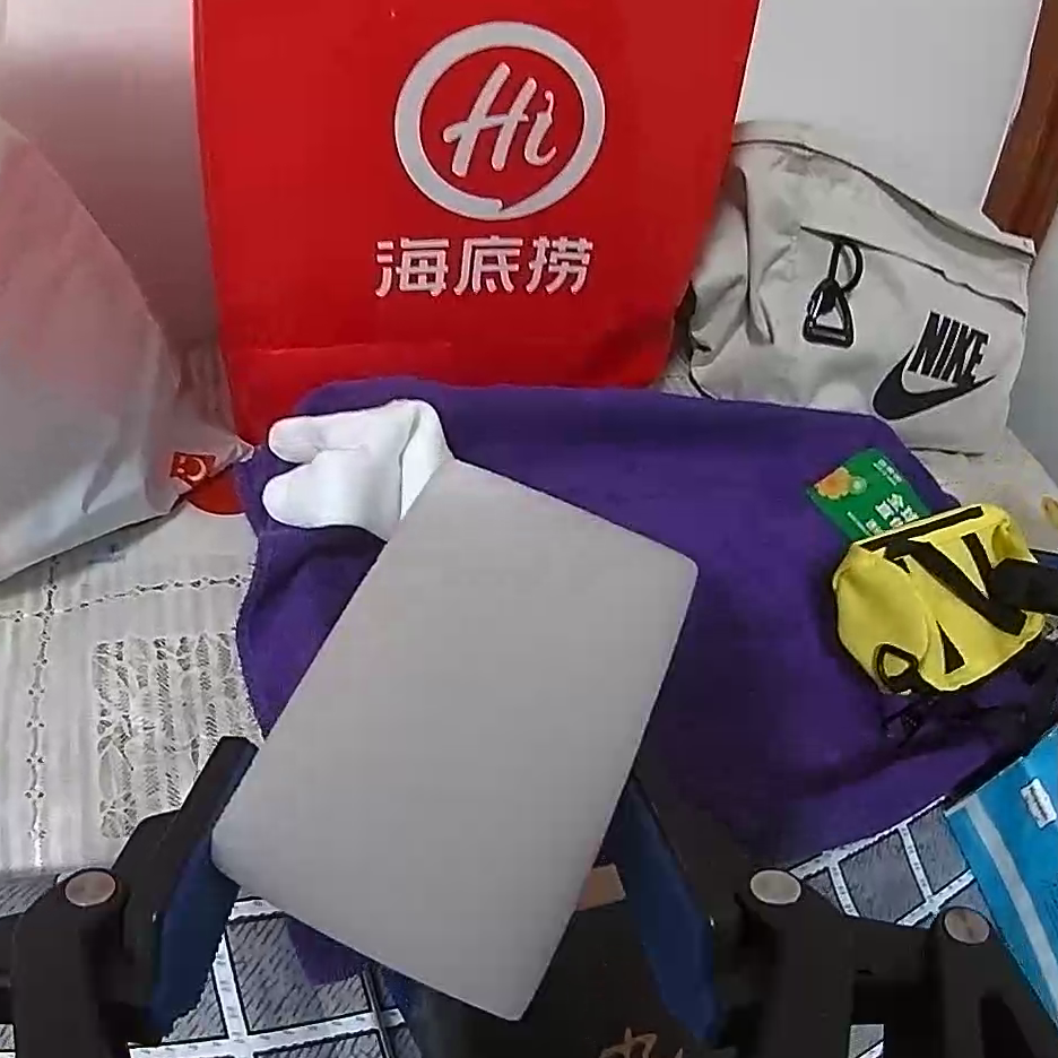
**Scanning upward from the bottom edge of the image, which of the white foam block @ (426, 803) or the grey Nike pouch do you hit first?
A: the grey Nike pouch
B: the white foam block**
B

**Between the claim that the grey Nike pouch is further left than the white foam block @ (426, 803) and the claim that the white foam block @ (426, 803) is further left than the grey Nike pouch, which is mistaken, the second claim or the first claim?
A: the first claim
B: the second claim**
A

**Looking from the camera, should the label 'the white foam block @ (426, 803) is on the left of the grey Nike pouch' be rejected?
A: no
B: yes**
A

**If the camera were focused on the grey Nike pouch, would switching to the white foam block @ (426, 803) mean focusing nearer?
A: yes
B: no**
A

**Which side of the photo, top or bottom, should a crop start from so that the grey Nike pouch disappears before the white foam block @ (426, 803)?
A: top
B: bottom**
A

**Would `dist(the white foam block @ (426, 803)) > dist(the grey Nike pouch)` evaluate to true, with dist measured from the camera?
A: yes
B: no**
B

